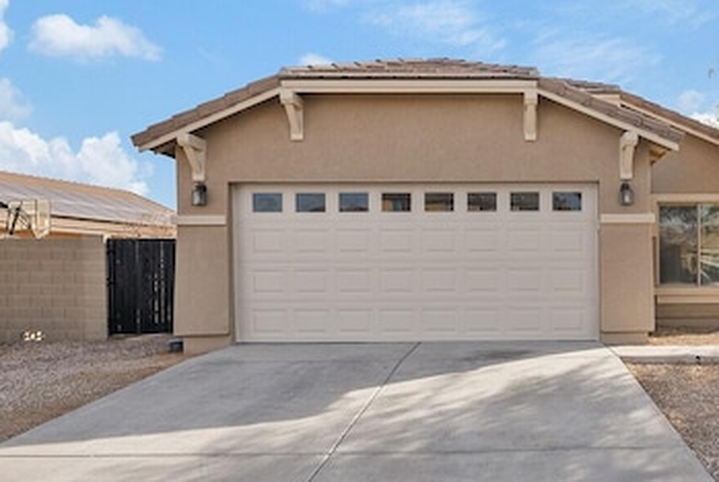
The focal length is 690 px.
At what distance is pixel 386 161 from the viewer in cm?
1072

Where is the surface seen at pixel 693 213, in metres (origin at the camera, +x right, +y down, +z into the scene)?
(6.65, -0.57, 13.16)

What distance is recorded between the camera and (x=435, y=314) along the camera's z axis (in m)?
10.7

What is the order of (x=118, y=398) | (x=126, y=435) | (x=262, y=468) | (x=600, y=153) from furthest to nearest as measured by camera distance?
(x=600, y=153) > (x=118, y=398) > (x=126, y=435) > (x=262, y=468)

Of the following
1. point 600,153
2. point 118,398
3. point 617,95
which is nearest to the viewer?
point 118,398

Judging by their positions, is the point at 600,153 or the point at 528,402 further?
the point at 600,153

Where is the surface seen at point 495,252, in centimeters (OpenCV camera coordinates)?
(212, 17, 1055)

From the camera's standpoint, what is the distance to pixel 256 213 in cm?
1110

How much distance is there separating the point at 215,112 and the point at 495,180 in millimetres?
4347

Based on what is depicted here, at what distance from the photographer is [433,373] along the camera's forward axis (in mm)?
8169

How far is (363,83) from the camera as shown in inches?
415

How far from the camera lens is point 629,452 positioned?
5.08m

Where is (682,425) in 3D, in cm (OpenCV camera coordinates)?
(285, 162, 575)

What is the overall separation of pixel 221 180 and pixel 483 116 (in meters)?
4.15

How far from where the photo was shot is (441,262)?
10659 mm

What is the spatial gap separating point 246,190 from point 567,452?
286 inches

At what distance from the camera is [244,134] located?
1108 centimetres

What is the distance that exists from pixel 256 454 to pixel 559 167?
6.79 meters

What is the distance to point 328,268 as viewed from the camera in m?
10.9

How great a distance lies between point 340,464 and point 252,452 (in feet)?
2.75

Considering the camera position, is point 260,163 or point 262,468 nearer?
point 262,468

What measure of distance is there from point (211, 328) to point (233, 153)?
273 cm

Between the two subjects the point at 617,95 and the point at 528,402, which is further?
the point at 617,95
